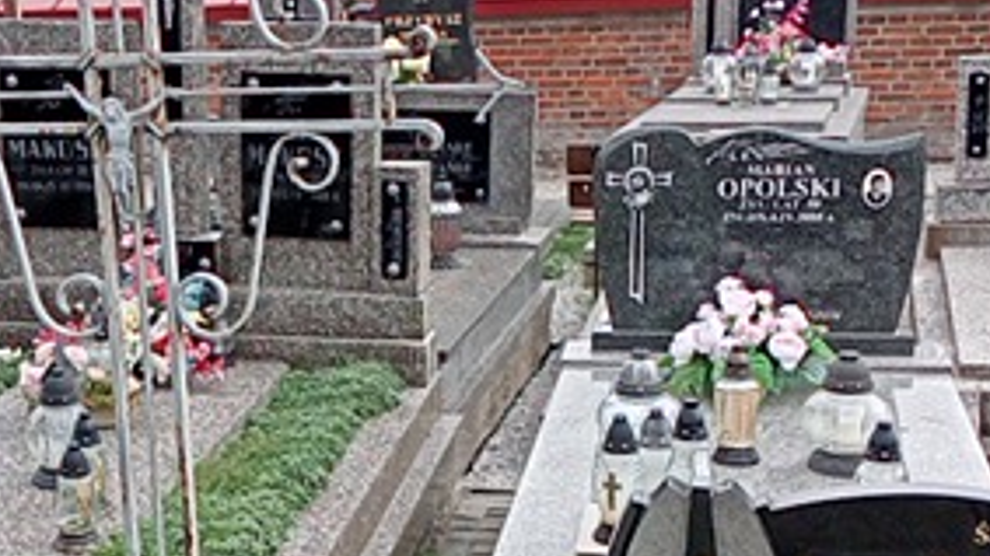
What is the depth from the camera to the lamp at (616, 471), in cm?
352.9
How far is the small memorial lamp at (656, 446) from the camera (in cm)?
417.9
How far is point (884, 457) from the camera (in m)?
3.745
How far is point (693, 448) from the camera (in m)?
3.875
